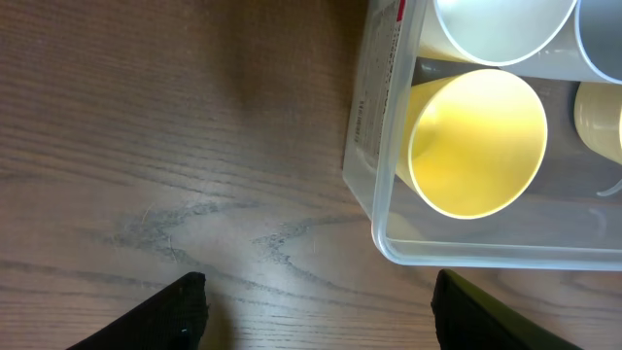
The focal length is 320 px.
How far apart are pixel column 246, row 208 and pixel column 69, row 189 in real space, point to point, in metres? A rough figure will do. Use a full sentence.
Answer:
Taking depth into account, pixel column 246, row 208 and pixel column 69, row 189 are 0.12 m apart.
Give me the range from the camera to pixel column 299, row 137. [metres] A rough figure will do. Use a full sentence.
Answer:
From where the picture was taken, pixel column 299, row 137 is about 0.23 m away.
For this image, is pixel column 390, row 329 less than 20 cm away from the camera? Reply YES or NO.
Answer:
NO
